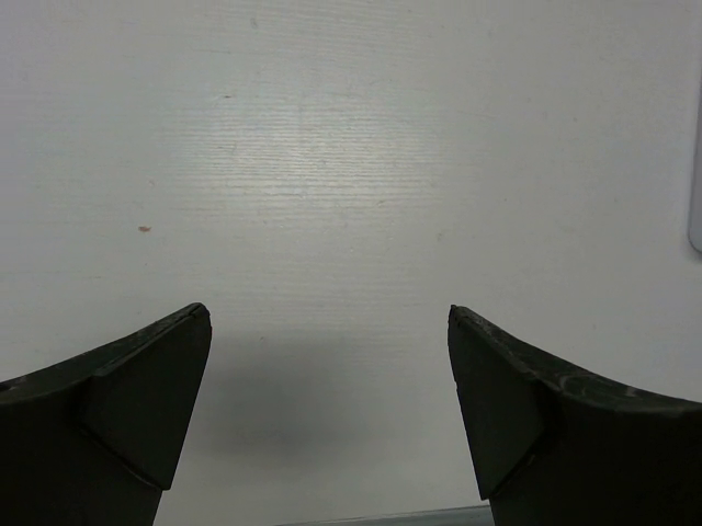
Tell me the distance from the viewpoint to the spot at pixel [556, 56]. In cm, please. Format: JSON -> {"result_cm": 31.4}
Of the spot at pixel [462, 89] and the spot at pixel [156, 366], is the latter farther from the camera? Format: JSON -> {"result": false}
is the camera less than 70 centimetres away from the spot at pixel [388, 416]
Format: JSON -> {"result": true}
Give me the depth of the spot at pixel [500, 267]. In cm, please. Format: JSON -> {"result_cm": 31.5}
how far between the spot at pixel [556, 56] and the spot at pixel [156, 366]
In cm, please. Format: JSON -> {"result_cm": 34.1}
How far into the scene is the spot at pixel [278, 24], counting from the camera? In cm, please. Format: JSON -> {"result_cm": 28.1}
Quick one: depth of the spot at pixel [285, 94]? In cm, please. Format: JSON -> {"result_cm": 28.4}
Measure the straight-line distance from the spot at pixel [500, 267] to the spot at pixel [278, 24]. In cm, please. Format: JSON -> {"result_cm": 22.8}
